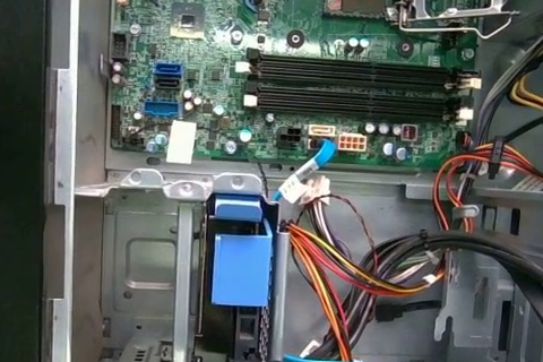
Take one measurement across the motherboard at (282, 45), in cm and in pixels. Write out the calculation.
True span ~ 24.6 cm
Edges: (111, 40), (475, 51)
Span in the image = sqrt((475 - 111)**2 + (51 - 40)**2) = 364 px
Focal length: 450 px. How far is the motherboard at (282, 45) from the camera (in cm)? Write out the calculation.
Distance = focal length * true span / span in the image = 450 * 24.6 / 364 = 30.4 cm
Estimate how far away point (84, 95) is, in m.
0.245
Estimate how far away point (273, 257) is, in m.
0.178
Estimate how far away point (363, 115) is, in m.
0.302
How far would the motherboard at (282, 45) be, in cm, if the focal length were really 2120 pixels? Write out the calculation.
Distance = focal length * true span / span in the image = 2120 * 24.6 / 364 = 143.3 cm
